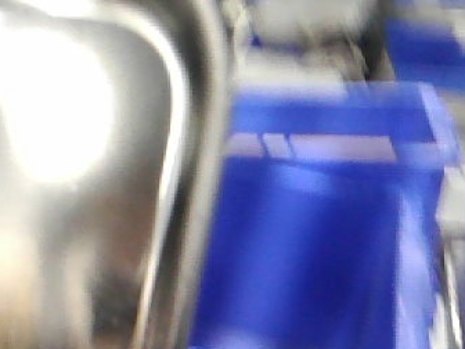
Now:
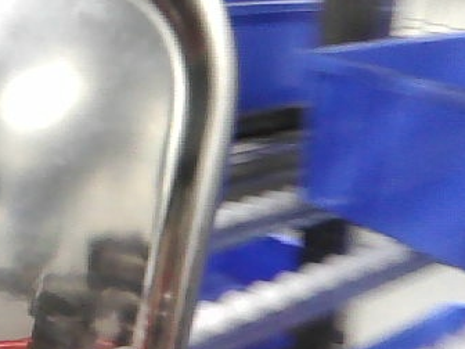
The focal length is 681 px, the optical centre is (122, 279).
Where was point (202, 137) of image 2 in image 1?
[195, 189]
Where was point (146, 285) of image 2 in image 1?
[143, 320]
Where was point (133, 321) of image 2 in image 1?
out of view
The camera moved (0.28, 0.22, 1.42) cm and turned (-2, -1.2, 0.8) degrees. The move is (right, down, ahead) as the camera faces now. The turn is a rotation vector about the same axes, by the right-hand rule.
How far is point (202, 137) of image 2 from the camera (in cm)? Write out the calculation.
In image 1: (195, 189)
Lens distortion: small
With the camera's turn undone = (195, 189) rotated by (2, 1.2, -0.8) degrees = (208, 163)
Disparity in y = 163 - 137 = 26 px
Pixels from centre = 163 - 279 = -116 px
Depth = (focal length * move down - pixels from centre * move ahead) / disparity = (681 * 0.22 - (-116) * 1.42) / 26 = (149.82 - (-164.72)) / 26 = 314.54 / 26 = 12.1 cm
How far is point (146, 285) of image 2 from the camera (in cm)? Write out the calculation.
In image 1: (143, 320)
Lens distortion: small
With the camera's turn undone = (143, 320) rotated by (2, 1.2, -0.8) degrees = (158, 296)
Disparity in x = 158 - 146 = 12 px
Pixels from centre = 158 - 122 = 36 px
Depth = (focal length * move right - pixels from centre * move ahead) / disparity = (681 * 0.28 - 36 * 1.42) / 12 = (190.68 - 51.12) / 12 = 139.56 / 12 = 11.6 cm
